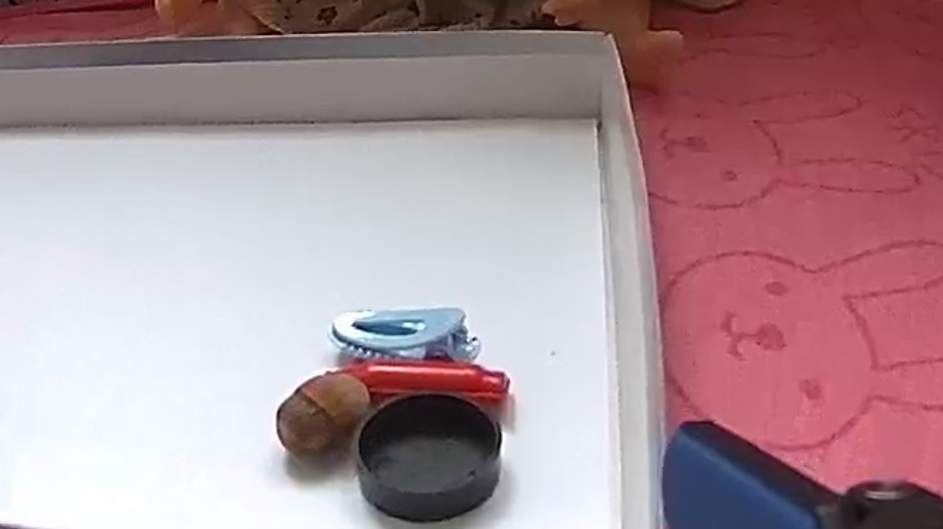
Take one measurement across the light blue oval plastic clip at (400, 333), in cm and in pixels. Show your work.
Actual size ≈ 3.6 cm
Edges: (332, 333), (470, 333)
Size in pixels = 470 - 332 = 138 px
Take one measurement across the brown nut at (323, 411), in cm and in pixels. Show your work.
Actual size ≈ 2.3 cm
Edges: (288, 452), (353, 378)
Size in pixels = √((353 - 288)² + (452 - 378)²) = 98 px
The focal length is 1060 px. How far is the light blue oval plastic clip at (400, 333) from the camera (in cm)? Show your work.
Depth = focal length · actual size / size in pixels = 1060 · 3.6 / 138 = 27.7 cm
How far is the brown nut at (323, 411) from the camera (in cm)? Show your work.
Depth = focal length · actual size / size in pixels = 1060 · 2.3 / 98 = 24.9 cm
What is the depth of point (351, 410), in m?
0.245
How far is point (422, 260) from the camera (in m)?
0.311
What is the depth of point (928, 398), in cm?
23.8
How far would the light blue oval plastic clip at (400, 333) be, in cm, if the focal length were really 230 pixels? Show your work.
Depth = focal length · actual size / size in pixels = 230 · 3.6 / 138 = 6.0 cm
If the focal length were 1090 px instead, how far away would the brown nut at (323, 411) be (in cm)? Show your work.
Depth = focal length · actual size / size in pixels = 1090 · 2.3 / 98 = 25.6 cm
